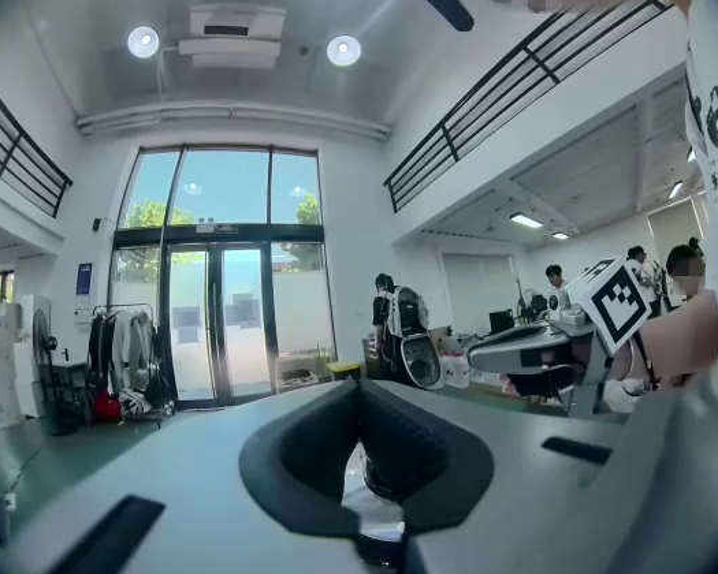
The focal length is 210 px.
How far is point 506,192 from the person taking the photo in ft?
9.18

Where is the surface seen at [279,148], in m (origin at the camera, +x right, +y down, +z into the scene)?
(-1.930, -3.368, 4.263)

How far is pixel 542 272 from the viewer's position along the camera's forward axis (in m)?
6.49

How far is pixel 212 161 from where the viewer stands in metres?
3.63

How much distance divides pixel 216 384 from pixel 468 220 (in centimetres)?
623.9

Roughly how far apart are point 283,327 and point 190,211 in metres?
3.04

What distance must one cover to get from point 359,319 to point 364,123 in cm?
468.6

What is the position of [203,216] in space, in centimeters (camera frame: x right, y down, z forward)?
(-312.2, -139.3, 344.1)

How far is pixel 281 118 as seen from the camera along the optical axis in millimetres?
3683

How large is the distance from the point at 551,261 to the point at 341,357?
825.4cm

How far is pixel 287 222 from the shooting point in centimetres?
411.1

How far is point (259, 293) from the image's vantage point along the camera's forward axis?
3.65 metres

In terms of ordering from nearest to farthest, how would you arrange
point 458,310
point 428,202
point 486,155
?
1. point 486,155
2. point 428,202
3. point 458,310

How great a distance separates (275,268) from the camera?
384.6cm

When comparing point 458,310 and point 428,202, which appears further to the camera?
point 458,310

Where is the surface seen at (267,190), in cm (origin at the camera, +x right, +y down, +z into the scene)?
(-199.8, -209.6, 403.6)

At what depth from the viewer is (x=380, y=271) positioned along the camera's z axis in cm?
451.2

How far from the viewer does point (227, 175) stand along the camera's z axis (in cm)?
374.2

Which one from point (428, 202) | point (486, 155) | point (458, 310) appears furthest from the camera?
point (458, 310)

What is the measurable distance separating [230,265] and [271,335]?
60.03 inches

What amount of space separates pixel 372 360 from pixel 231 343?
98.99 inches

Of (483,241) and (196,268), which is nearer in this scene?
(196,268)
